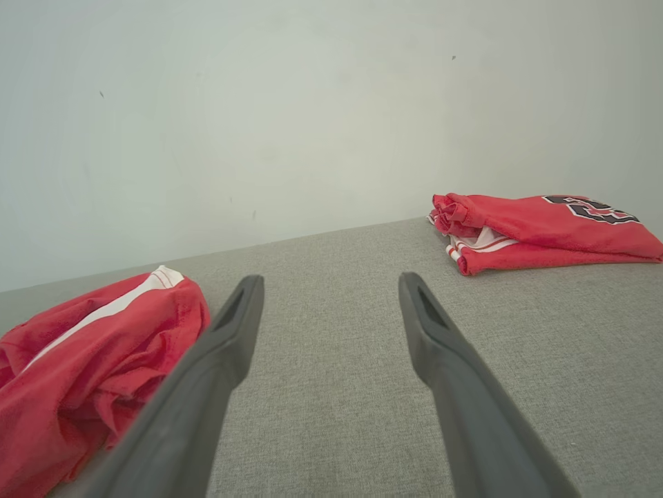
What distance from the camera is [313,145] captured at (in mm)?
607

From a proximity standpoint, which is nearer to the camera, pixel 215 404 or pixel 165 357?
pixel 215 404

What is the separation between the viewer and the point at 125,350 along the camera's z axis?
0.213 meters

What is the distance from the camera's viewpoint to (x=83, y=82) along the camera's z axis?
567 millimetres

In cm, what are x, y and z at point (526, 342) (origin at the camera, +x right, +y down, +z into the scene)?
(14.4, 6.8, 23.8)

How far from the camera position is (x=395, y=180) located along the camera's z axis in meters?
0.630

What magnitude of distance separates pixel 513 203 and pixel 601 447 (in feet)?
0.925

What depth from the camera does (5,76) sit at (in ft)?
1.841

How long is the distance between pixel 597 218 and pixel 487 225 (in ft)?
0.403

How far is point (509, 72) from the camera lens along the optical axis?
0.567 m

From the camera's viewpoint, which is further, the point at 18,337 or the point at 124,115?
the point at 124,115

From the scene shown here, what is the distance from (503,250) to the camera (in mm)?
322

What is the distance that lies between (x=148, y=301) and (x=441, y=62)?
1.835ft

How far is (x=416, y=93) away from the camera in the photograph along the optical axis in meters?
0.578

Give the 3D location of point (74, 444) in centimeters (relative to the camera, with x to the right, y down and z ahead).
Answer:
(-14.7, 11.1, 18.3)

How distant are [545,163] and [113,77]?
29.84 inches

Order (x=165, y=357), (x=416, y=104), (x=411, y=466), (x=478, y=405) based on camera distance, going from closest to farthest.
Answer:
(x=478, y=405) → (x=411, y=466) → (x=165, y=357) → (x=416, y=104)

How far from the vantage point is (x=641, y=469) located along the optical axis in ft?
0.502

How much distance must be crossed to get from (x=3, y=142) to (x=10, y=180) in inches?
2.63

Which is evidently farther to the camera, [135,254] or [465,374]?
[135,254]

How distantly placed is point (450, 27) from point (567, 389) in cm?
55.7

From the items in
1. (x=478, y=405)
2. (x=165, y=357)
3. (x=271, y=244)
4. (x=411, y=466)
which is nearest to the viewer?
(x=478, y=405)

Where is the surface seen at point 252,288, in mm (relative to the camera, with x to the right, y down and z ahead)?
(-24, 12, 102)
